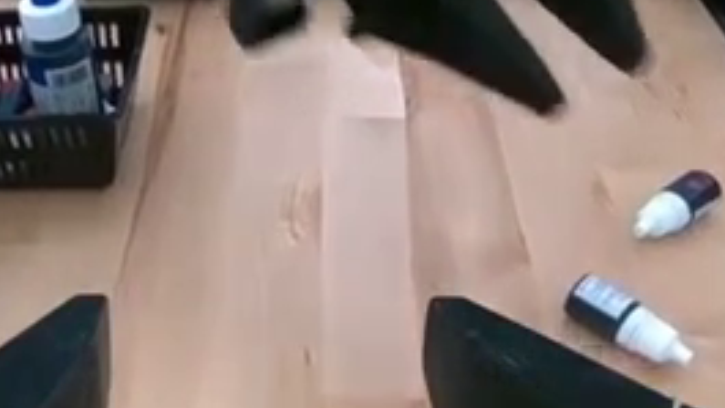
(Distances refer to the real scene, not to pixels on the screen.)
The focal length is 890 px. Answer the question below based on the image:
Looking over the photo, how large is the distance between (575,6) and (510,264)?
128mm

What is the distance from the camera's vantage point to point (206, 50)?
21.74 inches

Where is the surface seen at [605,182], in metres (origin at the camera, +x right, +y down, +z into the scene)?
(0.117, -0.011, 0.469)

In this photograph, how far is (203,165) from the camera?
46.4 centimetres

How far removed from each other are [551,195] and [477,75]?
150mm

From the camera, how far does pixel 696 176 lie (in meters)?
0.45

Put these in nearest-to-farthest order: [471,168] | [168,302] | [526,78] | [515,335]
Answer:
[515,335] → [526,78] → [168,302] → [471,168]

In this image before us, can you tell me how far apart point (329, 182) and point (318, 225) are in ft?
0.11

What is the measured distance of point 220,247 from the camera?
416 mm

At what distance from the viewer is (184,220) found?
1.411ft

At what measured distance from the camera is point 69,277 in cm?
39.5

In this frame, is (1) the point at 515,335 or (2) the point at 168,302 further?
(2) the point at 168,302

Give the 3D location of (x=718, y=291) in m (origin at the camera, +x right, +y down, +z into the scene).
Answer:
(0.149, 0.037, 0.414)

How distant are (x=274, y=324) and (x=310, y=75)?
0.653 ft

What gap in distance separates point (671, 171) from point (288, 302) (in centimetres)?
21.1

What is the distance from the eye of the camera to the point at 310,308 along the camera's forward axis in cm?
39.1

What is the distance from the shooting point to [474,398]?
0.314 feet

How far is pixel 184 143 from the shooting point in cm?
47.8

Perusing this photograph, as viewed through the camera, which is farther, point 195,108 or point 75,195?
point 195,108

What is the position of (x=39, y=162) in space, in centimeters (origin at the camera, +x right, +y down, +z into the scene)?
(-16.2, -2.0, 42.5)

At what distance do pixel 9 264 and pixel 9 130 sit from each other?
66 mm

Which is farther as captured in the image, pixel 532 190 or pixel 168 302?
pixel 532 190

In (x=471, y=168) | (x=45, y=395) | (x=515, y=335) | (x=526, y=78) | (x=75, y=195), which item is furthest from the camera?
(x=471, y=168)
